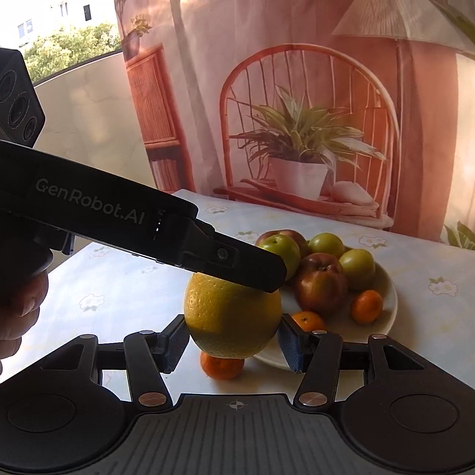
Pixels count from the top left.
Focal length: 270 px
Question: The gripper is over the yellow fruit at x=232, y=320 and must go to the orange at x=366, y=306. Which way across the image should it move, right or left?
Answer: right

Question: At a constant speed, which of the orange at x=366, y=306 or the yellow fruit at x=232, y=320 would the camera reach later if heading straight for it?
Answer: the orange

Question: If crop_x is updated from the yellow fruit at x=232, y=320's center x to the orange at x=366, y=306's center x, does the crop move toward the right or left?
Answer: right

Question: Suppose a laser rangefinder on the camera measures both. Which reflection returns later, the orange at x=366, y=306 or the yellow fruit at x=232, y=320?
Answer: the orange

